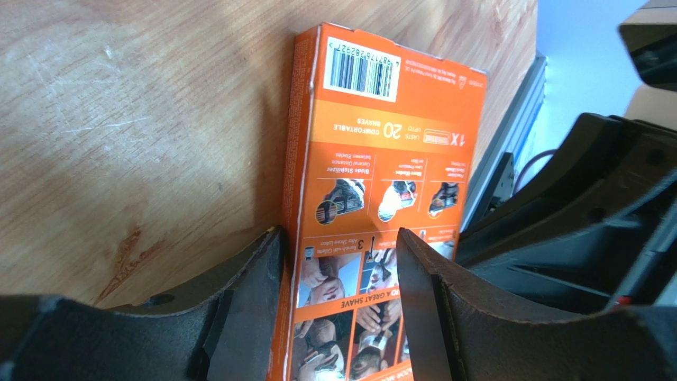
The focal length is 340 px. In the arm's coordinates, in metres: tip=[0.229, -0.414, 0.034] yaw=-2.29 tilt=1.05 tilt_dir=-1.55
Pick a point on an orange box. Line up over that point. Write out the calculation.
Orange box: at (386, 101)
Going straight down, the gripper lands at: (341, 237)
Offset right in the picture ≈ 0.016 m
Offset up in the picture ≈ 0.058 m
Picture right, in the arm's axes = (cos(yaw), sin(yaw)) = (cos(-2.29), sin(-2.29)) = (-0.659, -0.752)
Picture up, in the arm's axes = (-sin(yaw), cos(yaw)) = (0.752, -0.659)
Move = offset right × picture right + offset up × picture up = 0.016 × (-0.659, -0.752) + 0.058 × (0.752, -0.659) = (0.033, -0.050) m
Target = tip + move = (0.229, -0.414) + (0.033, -0.050) = (0.262, -0.464) m
Length of the move = √(0.033² + (-0.050)²) = 0.060 m
Already lined up (within 0.02 m)? 0.060 ≥ 0.02, so no
